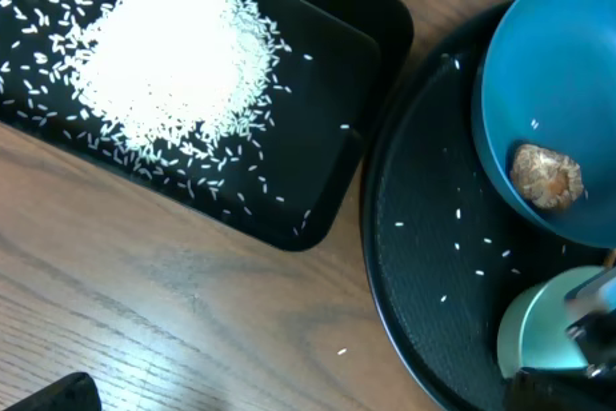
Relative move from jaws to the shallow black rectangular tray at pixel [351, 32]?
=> 0.035 m to the right / 0.070 m up / 0.288 m forward
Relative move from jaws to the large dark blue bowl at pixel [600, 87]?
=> 0.241 m to the right / 0.031 m up / 0.298 m forward
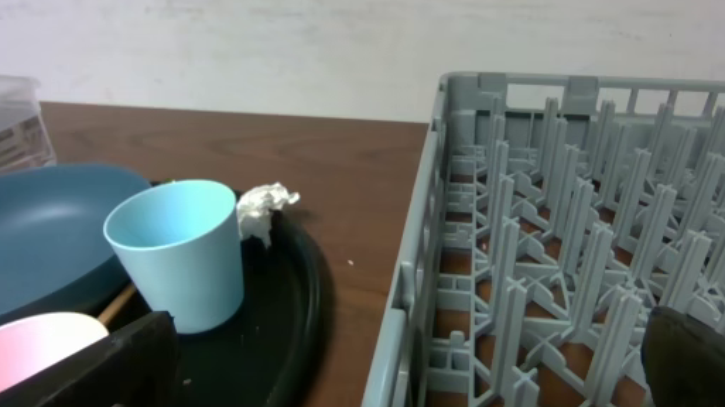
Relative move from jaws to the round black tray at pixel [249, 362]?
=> 0.103 m to the left / 0.155 m down / 0.145 m forward
